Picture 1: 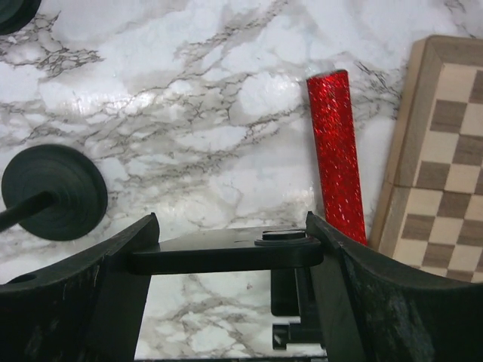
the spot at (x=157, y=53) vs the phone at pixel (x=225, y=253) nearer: phone at pixel (x=225, y=253)
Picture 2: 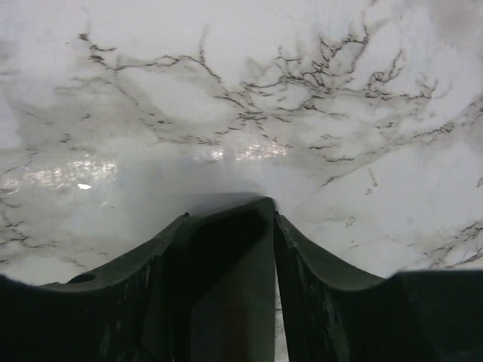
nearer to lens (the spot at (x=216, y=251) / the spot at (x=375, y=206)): spot at (x=216, y=251)
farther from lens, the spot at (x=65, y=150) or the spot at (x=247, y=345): spot at (x=247, y=345)
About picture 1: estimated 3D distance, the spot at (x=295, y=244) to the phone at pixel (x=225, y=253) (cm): 2.5
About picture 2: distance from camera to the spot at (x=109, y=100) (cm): 13.8
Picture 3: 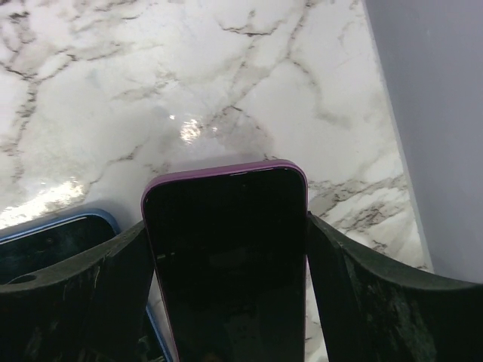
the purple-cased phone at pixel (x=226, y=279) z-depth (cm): 14.2
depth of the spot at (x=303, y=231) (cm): 14.1
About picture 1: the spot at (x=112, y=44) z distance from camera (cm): 29.6
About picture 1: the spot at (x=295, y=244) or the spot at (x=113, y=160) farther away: spot at (x=113, y=160)
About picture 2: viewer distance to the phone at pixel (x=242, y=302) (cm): 15.8
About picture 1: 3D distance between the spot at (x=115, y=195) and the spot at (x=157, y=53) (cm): 16.2
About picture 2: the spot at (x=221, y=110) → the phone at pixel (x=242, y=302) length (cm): 10.1
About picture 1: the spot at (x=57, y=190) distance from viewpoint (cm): 31.8
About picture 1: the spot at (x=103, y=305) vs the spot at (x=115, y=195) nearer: spot at (x=103, y=305)
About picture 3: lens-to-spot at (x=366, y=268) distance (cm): 8.0
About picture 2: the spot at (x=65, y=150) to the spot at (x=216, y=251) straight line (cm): 8.6
